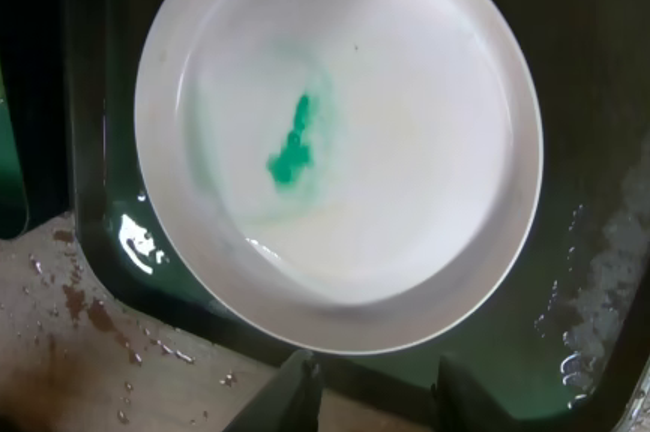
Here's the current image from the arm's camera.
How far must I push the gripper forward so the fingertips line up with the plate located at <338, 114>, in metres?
0.147 m

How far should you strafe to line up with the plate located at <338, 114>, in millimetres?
left 16 mm

